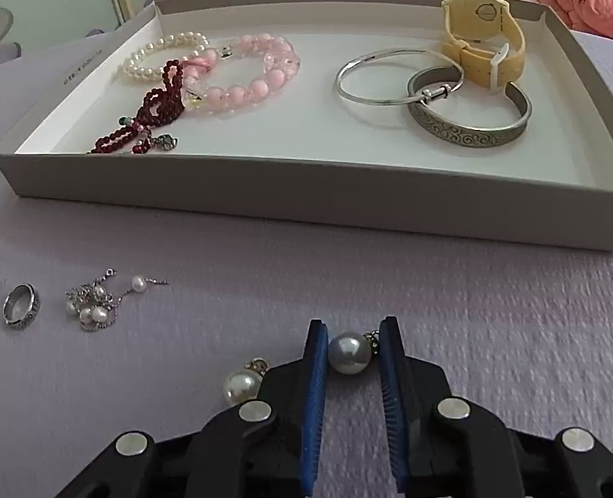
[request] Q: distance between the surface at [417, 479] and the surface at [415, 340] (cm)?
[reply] 6.6 centimetres
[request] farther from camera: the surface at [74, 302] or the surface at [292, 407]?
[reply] the surface at [74, 302]
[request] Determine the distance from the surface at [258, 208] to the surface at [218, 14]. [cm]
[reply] 22.6 centimetres
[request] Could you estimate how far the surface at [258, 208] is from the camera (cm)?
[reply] 15.7 centimetres
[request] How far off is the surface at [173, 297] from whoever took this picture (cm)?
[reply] 14.9 centimetres
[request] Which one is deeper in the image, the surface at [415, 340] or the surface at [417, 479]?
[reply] the surface at [415, 340]
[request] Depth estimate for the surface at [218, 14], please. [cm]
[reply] 28.9 centimetres
